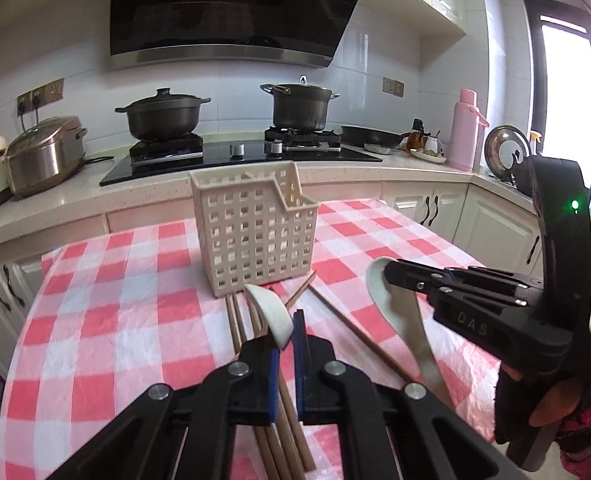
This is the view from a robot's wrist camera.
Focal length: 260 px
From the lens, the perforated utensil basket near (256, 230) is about 297 mm away.
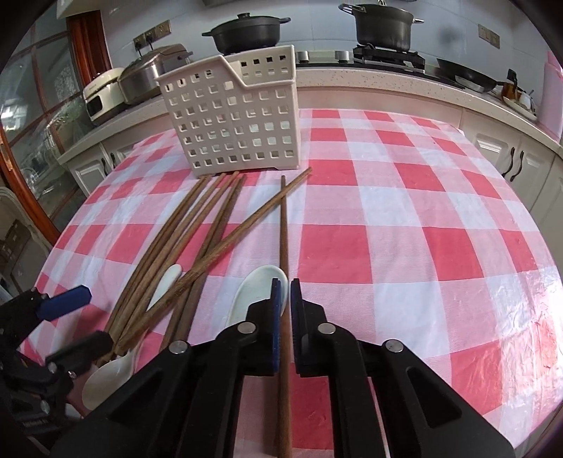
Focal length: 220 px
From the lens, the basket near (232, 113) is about 203 mm away.
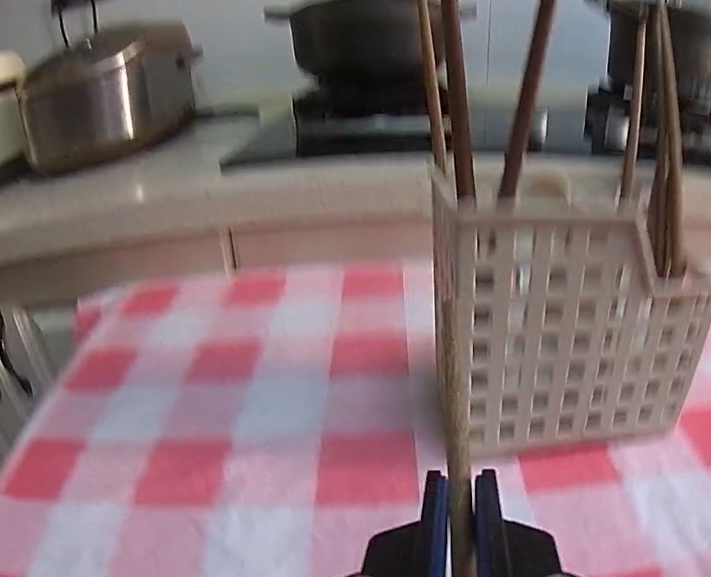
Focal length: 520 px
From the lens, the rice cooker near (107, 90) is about 659 mm away.
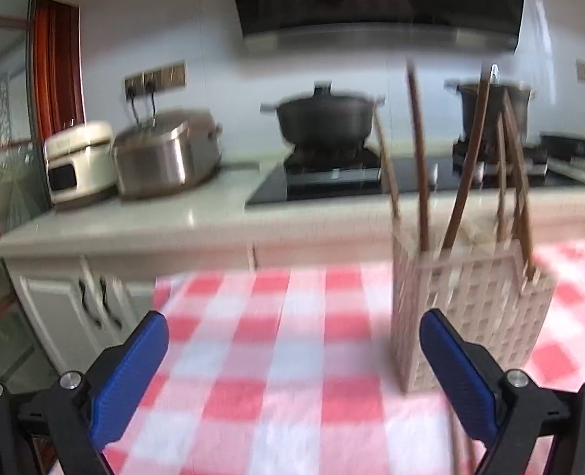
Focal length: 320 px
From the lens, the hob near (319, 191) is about 618 mm away.
